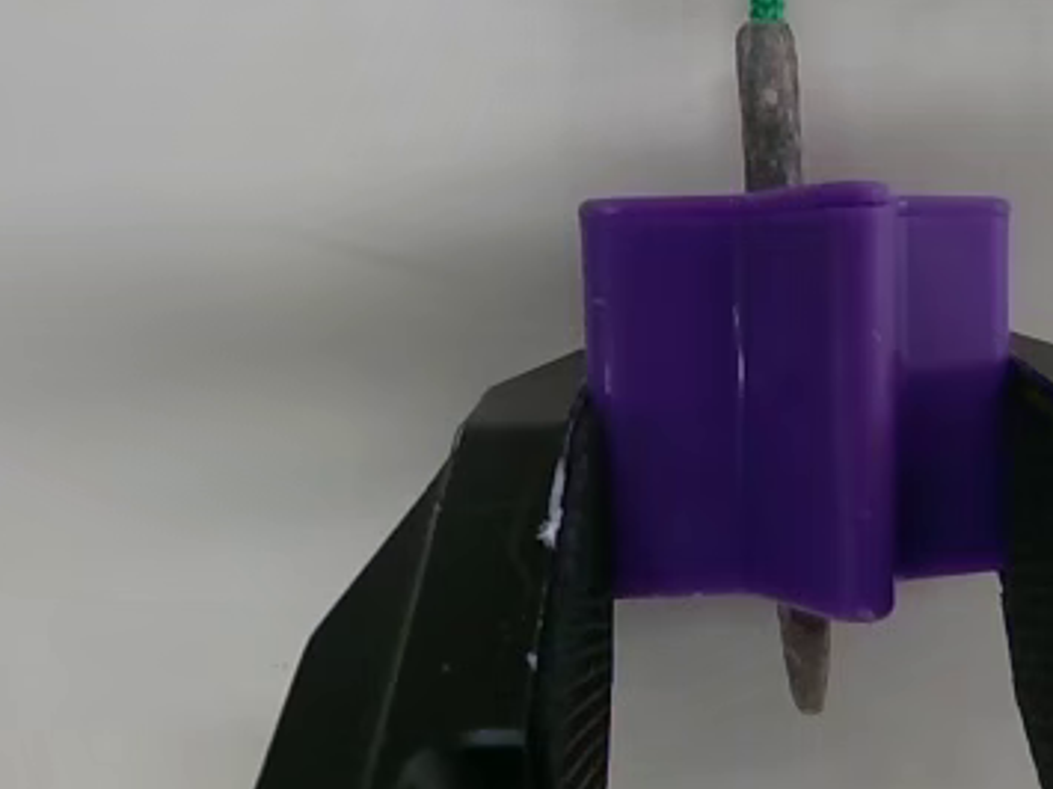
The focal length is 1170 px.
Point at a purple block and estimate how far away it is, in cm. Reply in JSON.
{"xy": [796, 345], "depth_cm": 8.0}
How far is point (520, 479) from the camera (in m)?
0.07
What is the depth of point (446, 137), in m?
0.10
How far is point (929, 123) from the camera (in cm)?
10.5
